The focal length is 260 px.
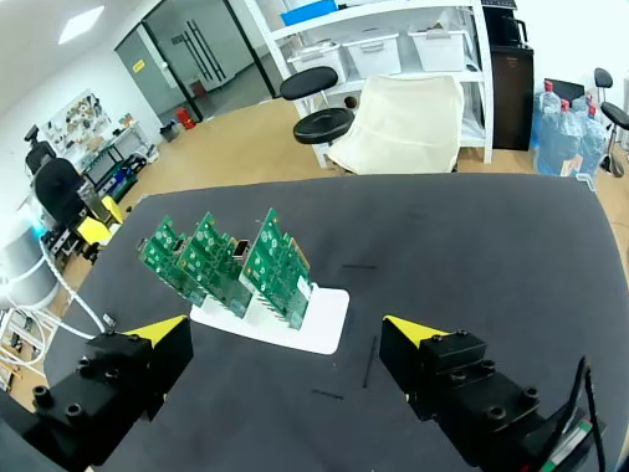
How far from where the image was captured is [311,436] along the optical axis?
204 millimetres

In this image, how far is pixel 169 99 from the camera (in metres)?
3.48

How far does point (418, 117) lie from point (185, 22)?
11.618 feet

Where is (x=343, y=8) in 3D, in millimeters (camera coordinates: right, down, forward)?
(193, -1267, 1045)

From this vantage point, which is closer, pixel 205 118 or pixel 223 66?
pixel 223 66

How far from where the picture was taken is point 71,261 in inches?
90.50

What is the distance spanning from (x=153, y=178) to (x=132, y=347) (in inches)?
144.50

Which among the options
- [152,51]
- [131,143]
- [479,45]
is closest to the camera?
[479,45]

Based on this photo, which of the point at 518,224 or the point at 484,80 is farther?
the point at 484,80

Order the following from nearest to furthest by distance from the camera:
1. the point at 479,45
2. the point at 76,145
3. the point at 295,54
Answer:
the point at 479,45 < the point at 295,54 < the point at 76,145

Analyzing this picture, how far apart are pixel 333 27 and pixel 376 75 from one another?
0.58 meters

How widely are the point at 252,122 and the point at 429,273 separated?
3.13 metres

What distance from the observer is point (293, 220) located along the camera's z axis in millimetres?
420

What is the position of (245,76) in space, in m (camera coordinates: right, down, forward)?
(-0.930, -2.234, 3.084)

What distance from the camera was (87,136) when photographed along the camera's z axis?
2.58m

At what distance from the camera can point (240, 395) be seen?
10.00 inches

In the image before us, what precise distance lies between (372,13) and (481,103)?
768 mm

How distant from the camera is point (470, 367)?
0.240ft

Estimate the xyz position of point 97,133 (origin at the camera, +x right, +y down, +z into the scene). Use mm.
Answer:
(-3273, -1559, 2743)

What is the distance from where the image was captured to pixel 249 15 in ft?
7.66

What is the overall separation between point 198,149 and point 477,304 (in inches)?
134.73

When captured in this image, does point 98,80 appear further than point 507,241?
Yes

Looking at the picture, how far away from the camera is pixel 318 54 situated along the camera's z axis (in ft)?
3.70
